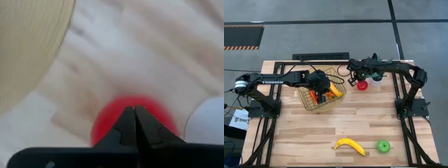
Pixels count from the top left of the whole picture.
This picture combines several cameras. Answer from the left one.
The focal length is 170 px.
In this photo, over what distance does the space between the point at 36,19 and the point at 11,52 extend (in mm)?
44

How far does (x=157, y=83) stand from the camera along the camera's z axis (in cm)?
19.2

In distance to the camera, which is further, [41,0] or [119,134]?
[41,0]

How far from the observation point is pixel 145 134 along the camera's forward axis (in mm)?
72

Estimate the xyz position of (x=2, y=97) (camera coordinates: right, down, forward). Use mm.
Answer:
(-120, 15, 185)

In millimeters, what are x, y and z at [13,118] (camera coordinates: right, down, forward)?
(-109, 38, 189)

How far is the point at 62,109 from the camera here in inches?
7.50

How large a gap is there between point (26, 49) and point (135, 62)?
0.118 meters

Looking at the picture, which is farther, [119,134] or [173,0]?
[173,0]

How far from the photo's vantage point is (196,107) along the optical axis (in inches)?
7.75

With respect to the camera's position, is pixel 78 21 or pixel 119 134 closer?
pixel 119 134

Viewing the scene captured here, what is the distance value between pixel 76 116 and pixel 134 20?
4.86 inches

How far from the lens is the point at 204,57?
190 millimetres

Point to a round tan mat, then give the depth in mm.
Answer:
(13, 41), 179 mm

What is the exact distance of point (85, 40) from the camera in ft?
0.597

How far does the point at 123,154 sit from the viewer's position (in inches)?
1.39

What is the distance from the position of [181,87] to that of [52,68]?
5.73 inches

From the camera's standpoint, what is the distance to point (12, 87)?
0.184 meters
